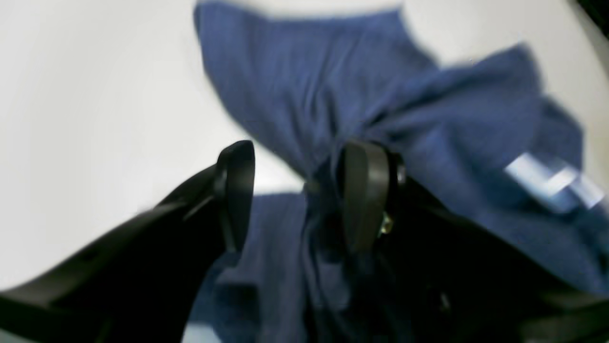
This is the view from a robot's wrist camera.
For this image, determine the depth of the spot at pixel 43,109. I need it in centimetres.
about 16.9 centimetres
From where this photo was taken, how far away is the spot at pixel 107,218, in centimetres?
about 15.3 centimetres
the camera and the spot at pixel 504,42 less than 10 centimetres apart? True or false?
false
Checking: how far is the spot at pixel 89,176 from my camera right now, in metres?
about 0.160 metres
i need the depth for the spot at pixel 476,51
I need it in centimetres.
about 28.1 centimetres
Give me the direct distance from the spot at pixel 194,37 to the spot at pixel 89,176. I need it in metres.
about 0.136 metres
